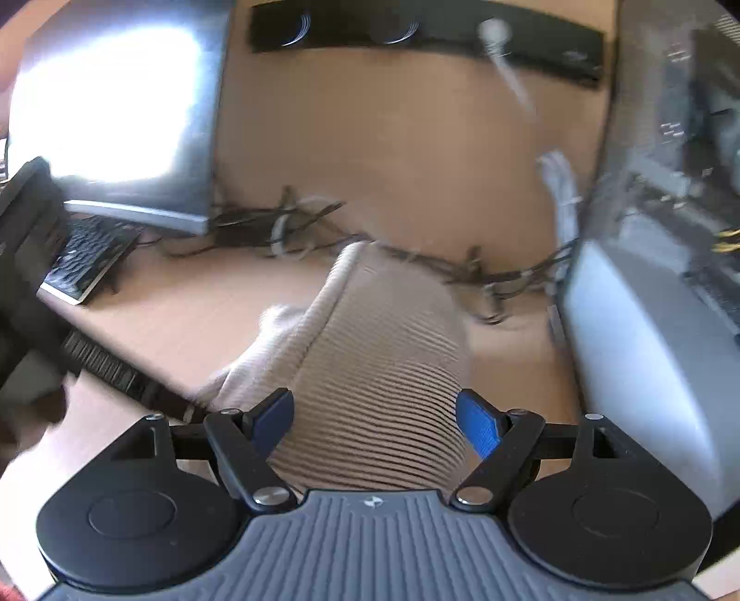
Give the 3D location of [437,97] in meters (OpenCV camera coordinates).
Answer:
(0.075, -0.266, 0.360)

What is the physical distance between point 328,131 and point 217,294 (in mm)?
255

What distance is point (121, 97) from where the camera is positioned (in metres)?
0.243

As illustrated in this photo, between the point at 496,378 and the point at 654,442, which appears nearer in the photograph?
the point at 654,442

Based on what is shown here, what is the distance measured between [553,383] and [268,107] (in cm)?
49.7

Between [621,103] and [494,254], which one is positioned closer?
[621,103]

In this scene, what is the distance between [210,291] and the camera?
364 millimetres

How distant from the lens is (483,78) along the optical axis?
0.332 m

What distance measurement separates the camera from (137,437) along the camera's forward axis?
66 mm

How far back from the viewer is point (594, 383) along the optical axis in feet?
0.813

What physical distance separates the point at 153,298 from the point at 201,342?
112mm

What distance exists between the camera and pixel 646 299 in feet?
0.661

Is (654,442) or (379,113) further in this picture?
(379,113)

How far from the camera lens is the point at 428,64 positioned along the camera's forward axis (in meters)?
0.340

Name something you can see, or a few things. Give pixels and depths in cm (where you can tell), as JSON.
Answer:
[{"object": "striped garment", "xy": [379, 379]}, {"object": "monitor", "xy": [116, 116], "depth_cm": 25.5}, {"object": "black bar", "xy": [426, 37], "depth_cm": 31.2}, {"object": "keyboard", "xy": [88, 259], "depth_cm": 31.9}]

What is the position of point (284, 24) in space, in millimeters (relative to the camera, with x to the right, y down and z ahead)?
(-123, -389, 330)

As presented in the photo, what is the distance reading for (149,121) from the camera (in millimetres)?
251

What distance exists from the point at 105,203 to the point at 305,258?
28.0 cm
